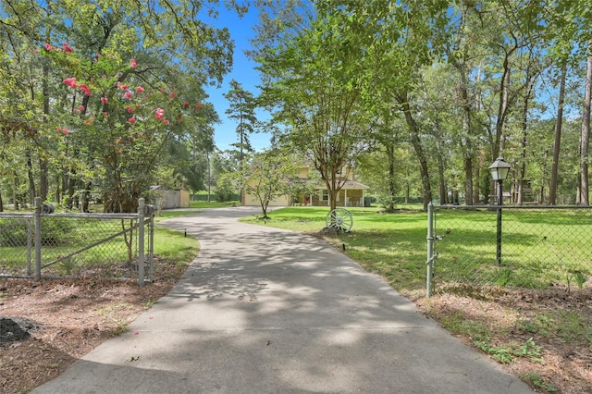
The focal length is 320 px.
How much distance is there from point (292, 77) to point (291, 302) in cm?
818

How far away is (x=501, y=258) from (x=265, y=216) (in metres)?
12.2

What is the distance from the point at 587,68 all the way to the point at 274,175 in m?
18.4

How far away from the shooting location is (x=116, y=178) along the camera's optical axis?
5742mm

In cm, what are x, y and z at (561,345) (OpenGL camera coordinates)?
(243, -136, -289)

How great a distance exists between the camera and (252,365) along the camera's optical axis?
2566 mm

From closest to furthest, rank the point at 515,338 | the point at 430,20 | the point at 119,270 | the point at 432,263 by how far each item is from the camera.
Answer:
the point at 515,338
the point at 432,263
the point at 119,270
the point at 430,20

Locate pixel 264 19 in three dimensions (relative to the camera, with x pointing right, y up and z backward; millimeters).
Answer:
(-1253, 6954, -12430)

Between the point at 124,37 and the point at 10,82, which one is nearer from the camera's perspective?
the point at 10,82

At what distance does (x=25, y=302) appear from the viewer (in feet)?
13.2

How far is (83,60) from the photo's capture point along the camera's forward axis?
209 inches

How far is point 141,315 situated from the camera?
3654 millimetres

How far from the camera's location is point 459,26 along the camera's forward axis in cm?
785

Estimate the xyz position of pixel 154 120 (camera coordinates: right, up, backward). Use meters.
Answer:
(-2.58, 1.39, -5.79)

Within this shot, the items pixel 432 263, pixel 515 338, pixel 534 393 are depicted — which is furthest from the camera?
pixel 432 263

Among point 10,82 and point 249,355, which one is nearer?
point 249,355

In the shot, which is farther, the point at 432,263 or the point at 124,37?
the point at 124,37

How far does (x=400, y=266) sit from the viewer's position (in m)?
6.18

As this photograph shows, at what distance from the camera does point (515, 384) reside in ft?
7.66

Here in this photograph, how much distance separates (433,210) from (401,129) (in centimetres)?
1386

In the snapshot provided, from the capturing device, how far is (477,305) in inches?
154

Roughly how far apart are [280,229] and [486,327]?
9.98 metres

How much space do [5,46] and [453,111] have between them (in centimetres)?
2193
